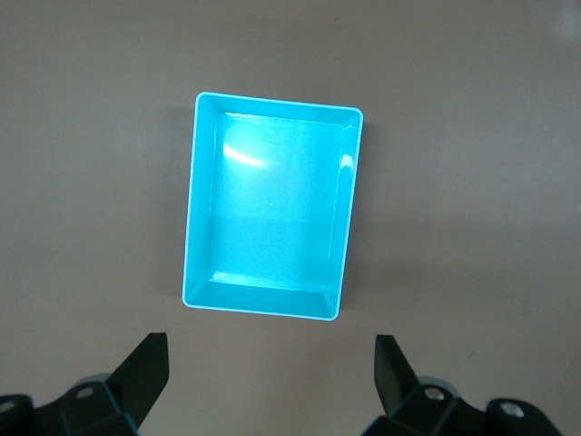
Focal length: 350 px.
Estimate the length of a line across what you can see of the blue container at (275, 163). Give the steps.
Physical size ≈ 24.5 cm
Opposite edges: (188, 198), (349, 215)
Size in the image = sqrt((349 - 188)^2 + (215 - 198)^2) = 162 px
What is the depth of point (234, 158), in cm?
60.8
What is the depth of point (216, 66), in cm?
58.9
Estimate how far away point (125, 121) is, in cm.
59.8
